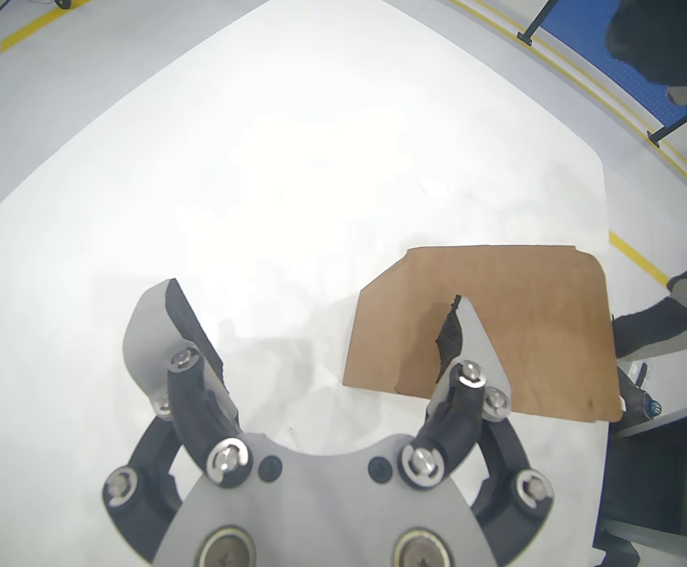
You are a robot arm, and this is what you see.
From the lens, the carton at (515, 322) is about 126 mm away.
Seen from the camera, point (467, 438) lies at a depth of 62 mm.
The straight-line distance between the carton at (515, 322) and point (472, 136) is 327 mm.
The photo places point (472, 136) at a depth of 340 mm.
